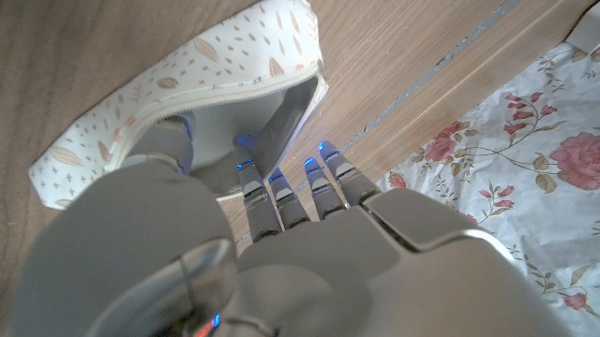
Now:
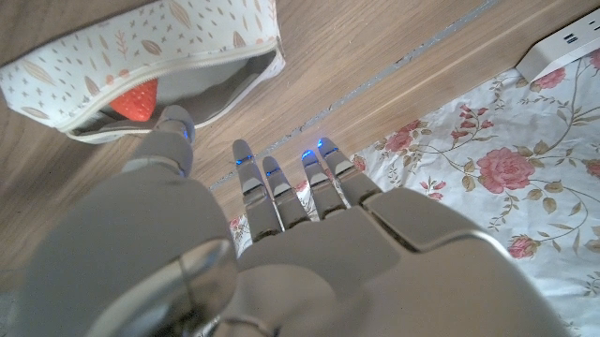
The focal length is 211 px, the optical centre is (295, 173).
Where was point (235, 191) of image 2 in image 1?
hidden
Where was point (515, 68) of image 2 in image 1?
[564, 42]
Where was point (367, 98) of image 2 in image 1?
[404, 110]
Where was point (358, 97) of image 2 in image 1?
[395, 112]
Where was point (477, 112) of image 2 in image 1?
[530, 99]
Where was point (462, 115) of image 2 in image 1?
[511, 106]
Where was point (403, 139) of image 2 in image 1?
[444, 146]
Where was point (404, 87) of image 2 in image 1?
[444, 90]
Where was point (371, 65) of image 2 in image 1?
[410, 73]
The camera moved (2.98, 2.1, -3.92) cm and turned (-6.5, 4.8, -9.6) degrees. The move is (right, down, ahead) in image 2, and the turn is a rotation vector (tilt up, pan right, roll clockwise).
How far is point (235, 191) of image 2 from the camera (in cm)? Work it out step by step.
Match in image 1: hidden, so can't triangulate
Depth by eye ≈ 51.6 cm
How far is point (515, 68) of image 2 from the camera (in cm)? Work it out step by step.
Match in image 1: (564, 42)
Lens distortion: small, but non-square pixels can throw off triangulation
Depth by eye ≈ 44.4 cm
